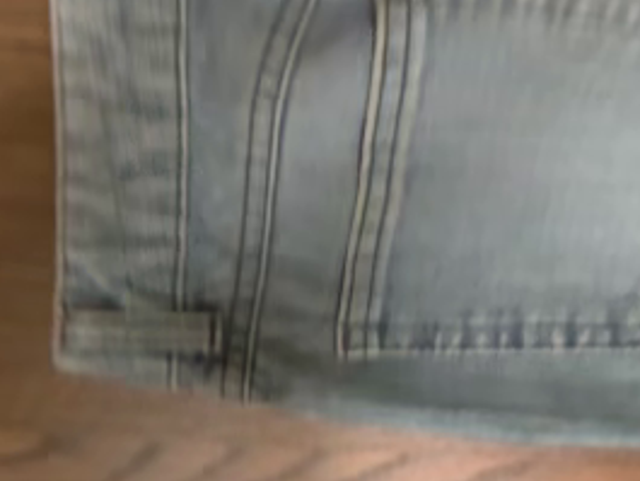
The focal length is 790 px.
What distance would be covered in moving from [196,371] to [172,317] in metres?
0.022

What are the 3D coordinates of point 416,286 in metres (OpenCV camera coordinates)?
(0.035, 0.016, 0.278)

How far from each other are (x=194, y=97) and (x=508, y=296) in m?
0.129

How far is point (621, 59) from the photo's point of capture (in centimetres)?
25.3

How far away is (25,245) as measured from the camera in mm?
276

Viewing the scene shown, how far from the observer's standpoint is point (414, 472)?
303 millimetres

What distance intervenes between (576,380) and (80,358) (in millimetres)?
182

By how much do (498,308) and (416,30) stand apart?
0.102 meters

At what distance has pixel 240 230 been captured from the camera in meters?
0.273

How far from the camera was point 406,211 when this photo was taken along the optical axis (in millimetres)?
270

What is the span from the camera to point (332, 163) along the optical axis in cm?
26.5

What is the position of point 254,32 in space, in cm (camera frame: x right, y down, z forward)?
(-2.1, -6.7, 25.3)

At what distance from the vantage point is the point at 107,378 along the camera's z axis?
29.1 cm

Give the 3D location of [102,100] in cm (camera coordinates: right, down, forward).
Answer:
(-7.1, -4.6, 26.0)

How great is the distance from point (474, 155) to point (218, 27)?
0.094 metres

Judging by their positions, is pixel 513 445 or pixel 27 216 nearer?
pixel 27 216

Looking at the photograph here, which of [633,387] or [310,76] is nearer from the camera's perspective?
[310,76]

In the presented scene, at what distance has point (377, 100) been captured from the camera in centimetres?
25.8

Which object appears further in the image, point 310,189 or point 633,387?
point 633,387

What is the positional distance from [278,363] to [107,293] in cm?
6.6

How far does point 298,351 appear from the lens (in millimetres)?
287
